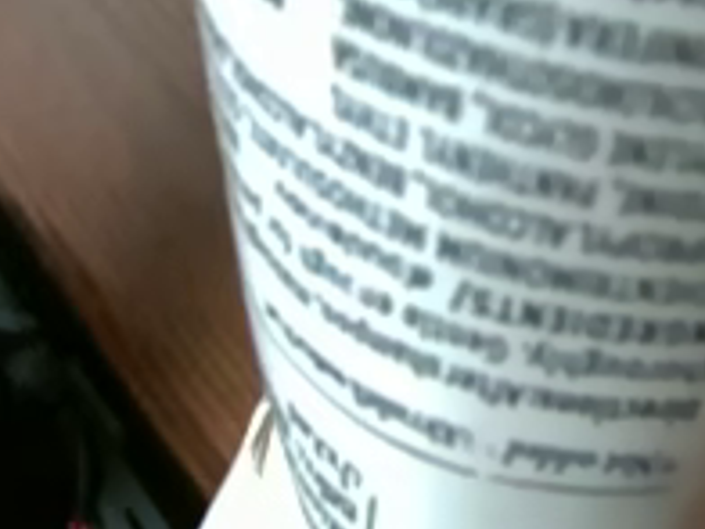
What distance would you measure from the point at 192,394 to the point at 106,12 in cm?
18.1

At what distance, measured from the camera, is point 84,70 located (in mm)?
558

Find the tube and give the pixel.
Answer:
(580,41)

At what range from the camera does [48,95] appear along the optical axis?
578 millimetres

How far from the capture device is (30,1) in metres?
0.589

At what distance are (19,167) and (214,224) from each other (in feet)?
0.488

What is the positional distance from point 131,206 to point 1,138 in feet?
0.366

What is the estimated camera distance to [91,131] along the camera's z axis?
556mm

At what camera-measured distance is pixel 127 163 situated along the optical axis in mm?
537

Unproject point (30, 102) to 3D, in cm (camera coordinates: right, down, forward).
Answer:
(-15.7, -8.1, 58.8)

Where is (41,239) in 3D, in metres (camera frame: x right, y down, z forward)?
(-0.149, -0.014, 0.584)

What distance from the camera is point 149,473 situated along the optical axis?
500 mm

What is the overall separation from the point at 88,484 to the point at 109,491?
1.1 cm

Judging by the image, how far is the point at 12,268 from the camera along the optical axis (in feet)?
1.861

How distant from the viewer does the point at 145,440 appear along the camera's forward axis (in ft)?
1.682
